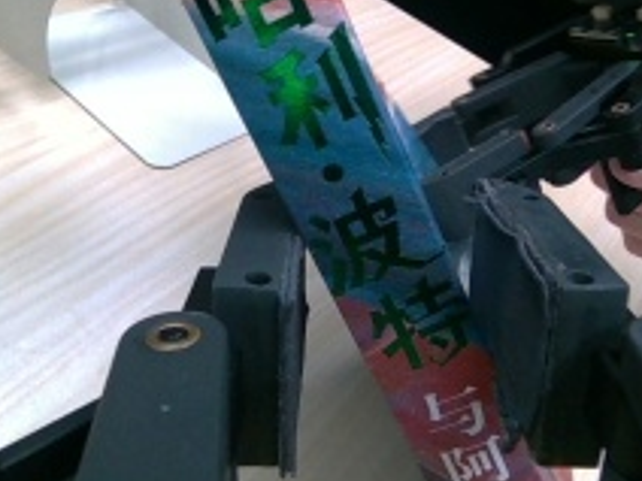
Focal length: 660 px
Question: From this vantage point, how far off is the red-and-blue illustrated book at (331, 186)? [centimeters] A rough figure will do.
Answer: Somewhere near 9 centimeters.

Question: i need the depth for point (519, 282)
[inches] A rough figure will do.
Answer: 3 inches.

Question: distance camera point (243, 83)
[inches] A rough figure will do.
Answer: Close to 4 inches.

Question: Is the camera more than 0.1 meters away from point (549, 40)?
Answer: Yes

